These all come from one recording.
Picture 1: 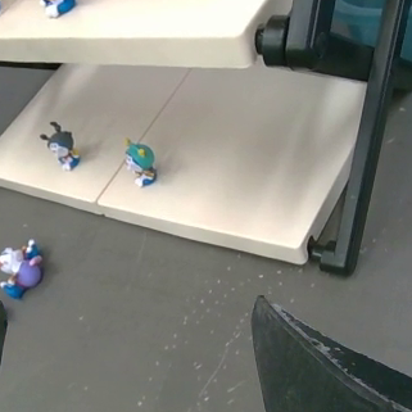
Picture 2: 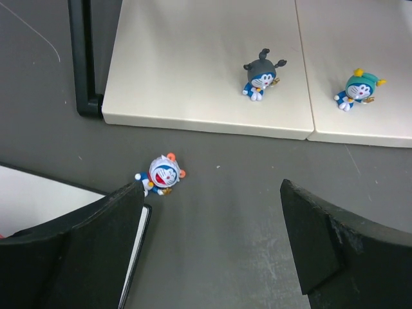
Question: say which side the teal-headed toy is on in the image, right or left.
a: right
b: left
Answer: a: right

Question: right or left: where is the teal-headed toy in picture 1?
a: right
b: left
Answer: b: left

